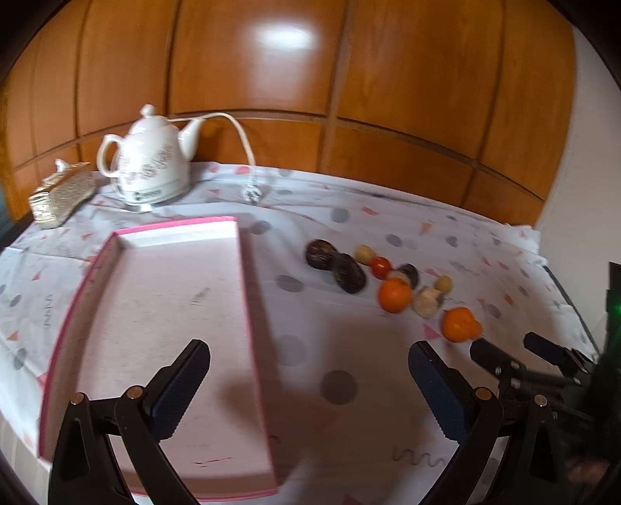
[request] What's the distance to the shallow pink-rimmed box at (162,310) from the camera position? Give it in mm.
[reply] 201 mm
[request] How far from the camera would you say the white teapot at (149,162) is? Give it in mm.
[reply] 310 mm
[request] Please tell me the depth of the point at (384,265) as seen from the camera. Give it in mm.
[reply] 287 mm
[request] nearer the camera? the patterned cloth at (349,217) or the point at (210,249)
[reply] the point at (210,249)
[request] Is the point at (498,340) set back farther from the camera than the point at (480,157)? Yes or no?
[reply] no
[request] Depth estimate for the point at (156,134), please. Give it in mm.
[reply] 301 mm
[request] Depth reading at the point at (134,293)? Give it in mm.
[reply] 209 mm
